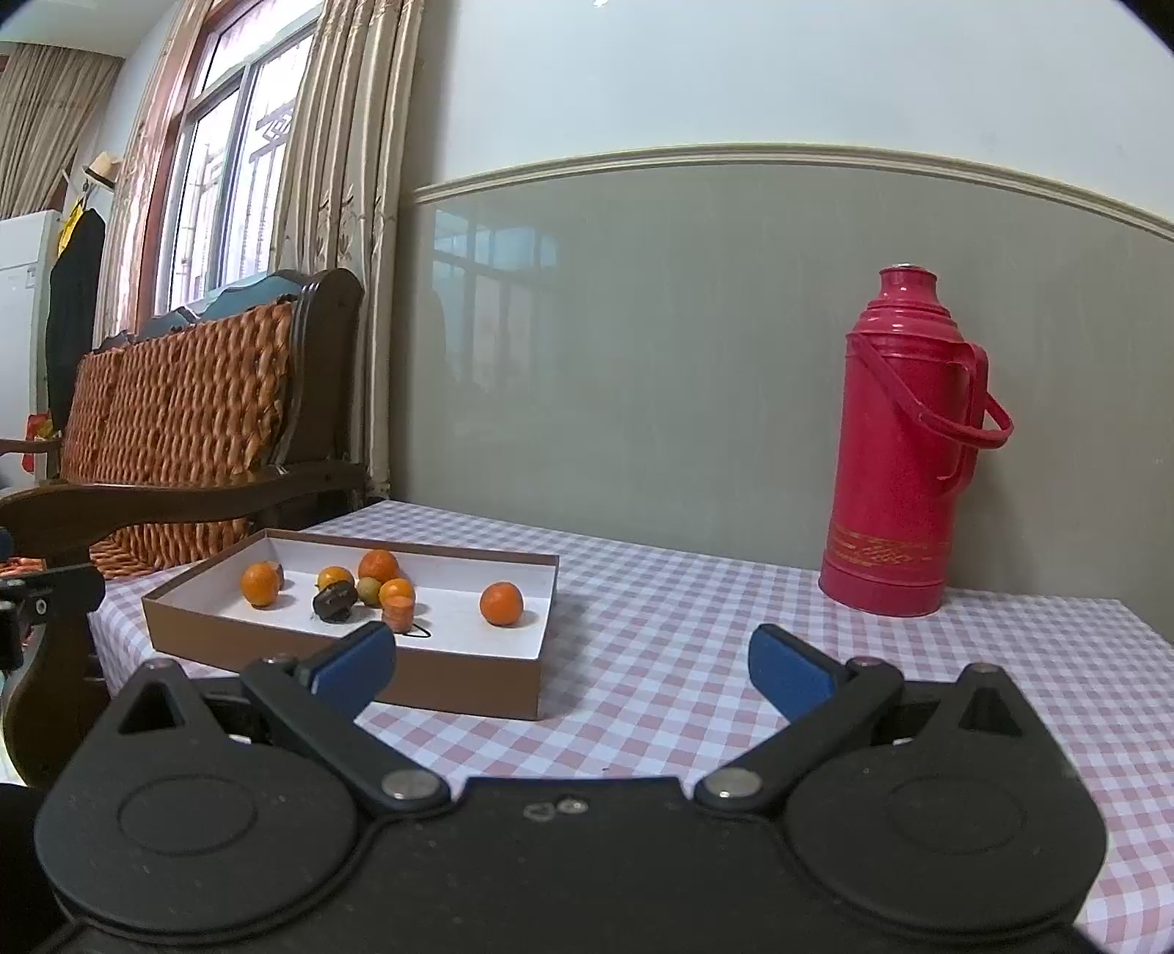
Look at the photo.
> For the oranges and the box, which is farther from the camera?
oranges
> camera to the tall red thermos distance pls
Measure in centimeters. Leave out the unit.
47.3
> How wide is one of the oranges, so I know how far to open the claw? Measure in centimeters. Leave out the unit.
3.8
